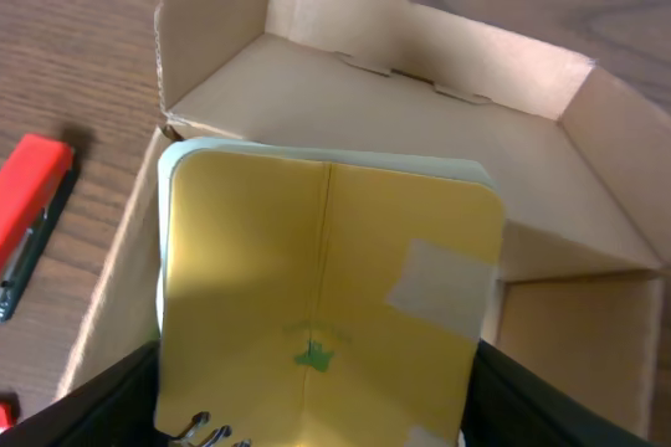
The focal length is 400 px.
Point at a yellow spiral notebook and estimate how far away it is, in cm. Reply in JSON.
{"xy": [331, 246], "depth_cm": 8.7}
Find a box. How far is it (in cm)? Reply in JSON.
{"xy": [359, 75], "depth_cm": 23.1}
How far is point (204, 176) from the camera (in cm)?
8.2
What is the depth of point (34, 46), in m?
0.24
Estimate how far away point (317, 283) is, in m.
0.09
